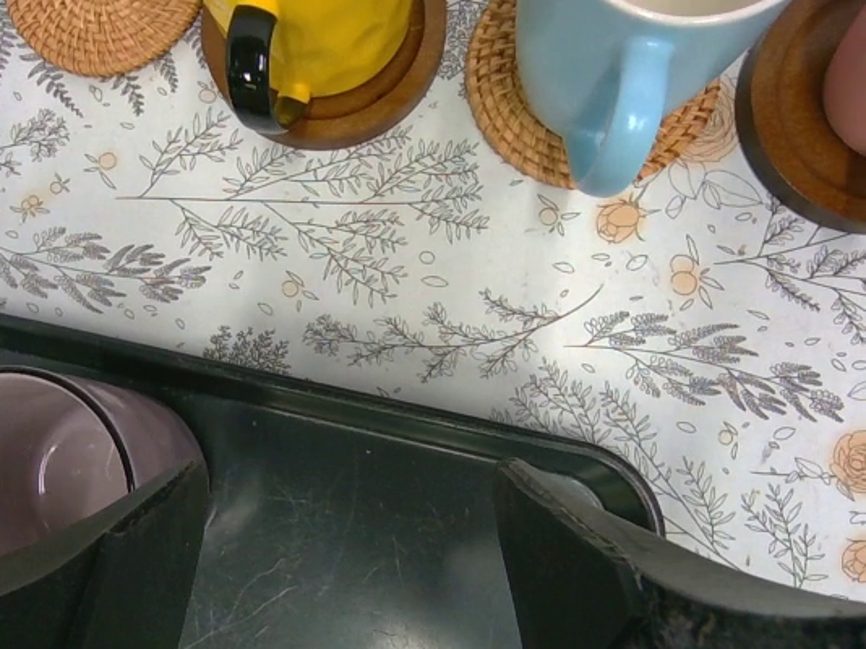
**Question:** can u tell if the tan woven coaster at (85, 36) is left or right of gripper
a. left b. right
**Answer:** a.

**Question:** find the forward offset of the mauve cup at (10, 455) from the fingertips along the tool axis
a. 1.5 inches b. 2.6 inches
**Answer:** b.

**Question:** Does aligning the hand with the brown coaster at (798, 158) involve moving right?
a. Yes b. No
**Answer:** a.

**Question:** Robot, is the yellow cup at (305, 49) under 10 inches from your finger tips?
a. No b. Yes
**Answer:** b.

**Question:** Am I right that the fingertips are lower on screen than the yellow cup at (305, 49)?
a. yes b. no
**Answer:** a.

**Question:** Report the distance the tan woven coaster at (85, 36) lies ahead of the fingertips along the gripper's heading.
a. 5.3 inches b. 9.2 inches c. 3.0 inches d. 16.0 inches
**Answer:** b.

